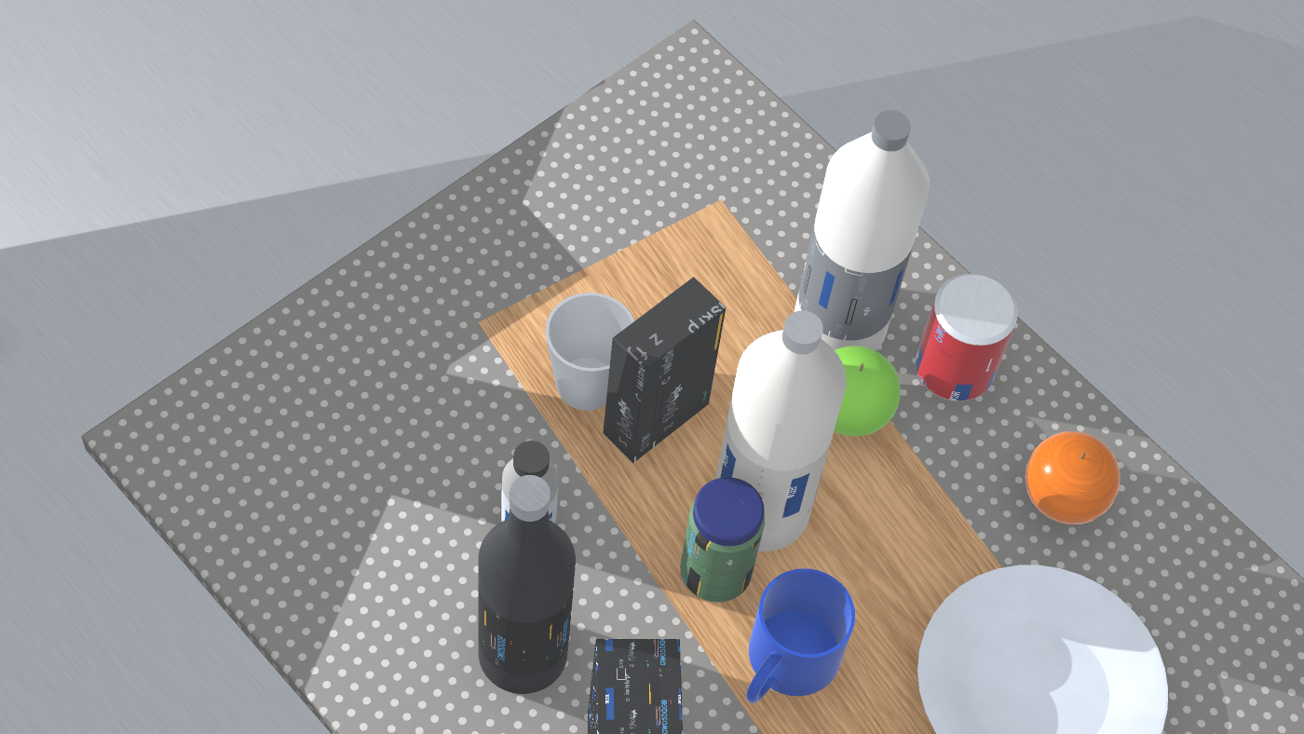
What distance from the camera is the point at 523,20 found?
3.355 meters

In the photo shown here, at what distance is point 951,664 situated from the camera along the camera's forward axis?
1976 mm

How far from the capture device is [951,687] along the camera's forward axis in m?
1.966

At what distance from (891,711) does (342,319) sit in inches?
24.05

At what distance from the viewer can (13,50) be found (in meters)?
3.269

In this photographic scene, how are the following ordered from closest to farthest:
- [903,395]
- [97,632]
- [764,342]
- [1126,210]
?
1. [764,342]
2. [903,395]
3. [97,632]
4. [1126,210]

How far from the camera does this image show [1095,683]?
1983mm

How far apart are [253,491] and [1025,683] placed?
688 millimetres

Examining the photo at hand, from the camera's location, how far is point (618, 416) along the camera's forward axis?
202.4 cm

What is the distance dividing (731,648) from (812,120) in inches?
57.24

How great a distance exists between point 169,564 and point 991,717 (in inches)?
50.83

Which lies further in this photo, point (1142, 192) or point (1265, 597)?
point (1142, 192)

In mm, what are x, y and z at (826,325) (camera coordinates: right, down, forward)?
(157, -37, 2083)

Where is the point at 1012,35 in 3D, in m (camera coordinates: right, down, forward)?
(0.530, -0.486, 3.399)

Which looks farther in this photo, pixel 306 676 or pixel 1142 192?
pixel 1142 192

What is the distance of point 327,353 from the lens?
209.9 centimetres

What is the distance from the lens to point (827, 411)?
1.831 meters
